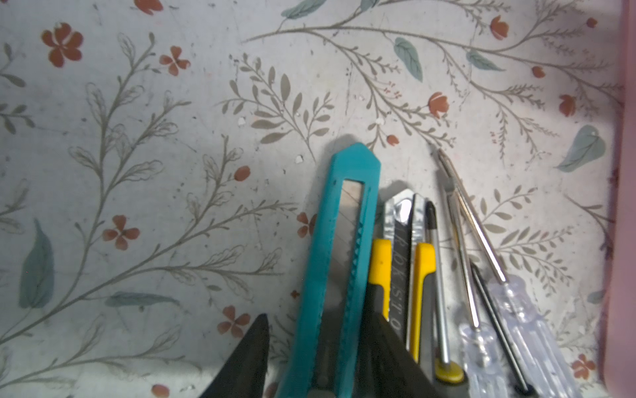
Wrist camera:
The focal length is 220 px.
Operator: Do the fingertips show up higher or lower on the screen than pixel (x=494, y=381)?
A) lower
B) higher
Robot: B
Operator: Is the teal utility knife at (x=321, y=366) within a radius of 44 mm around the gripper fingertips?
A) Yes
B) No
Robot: A
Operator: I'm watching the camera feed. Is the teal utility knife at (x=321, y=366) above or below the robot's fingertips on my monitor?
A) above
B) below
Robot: B
